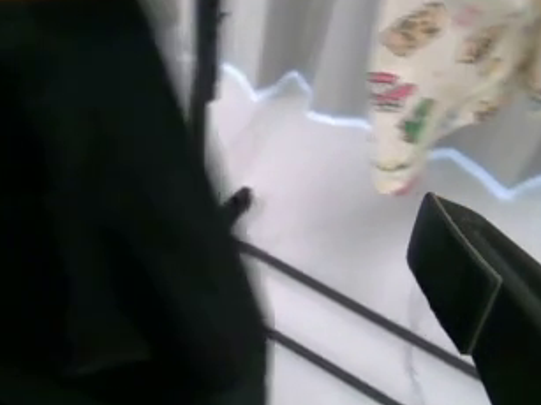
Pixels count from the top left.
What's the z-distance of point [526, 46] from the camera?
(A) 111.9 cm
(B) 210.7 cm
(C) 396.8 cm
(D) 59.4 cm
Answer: D
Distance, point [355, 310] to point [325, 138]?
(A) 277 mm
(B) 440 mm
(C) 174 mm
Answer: B
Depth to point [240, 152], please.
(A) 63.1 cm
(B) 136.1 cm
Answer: B
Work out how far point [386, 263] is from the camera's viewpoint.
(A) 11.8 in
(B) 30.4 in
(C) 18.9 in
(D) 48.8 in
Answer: D
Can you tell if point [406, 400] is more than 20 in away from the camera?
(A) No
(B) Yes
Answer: B
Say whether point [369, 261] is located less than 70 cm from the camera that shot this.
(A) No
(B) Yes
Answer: A
